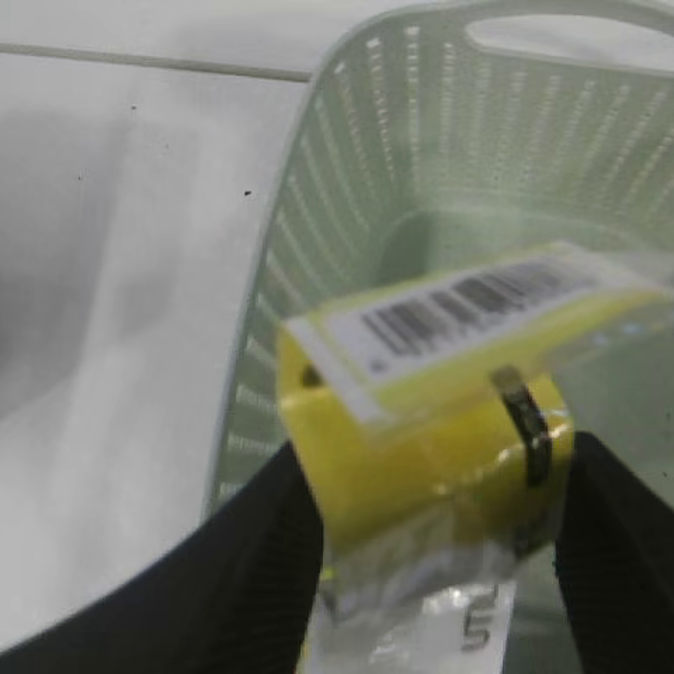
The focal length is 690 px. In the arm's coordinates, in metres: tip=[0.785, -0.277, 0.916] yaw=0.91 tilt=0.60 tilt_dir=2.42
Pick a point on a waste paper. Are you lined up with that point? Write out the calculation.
Waste paper: pixel (426, 421)
Going straight down, the gripper lands at: (434, 455)
Error right in the picture ≈ -0.003 m
Error up in the picture ≈ 0.005 m
Picture right, in the arm's axes = (cos(yaw), sin(yaw)) = (cos(0.91), sin(0.91)) = (0.614, 0.790)
Picture up, in the arm's axes = (-sin(yaw), cos(yaw)) = (-0.790, 0.614)
Move = error right × picture right + error up × picture up = -0.003 × (0.614, 0.790) + 0.005 × (-0.790, 0.614) = (-0.006, 0.001) m
Target = tip + move = (0.785, -0.277) + (-0.006, 0.001) = (0.779, -0.276) m
Length of the move = √((-0.006)² + 0.001²) = 0.006 m
Lined up (within 0.02 m)? 0.006 < 0.02, so yes
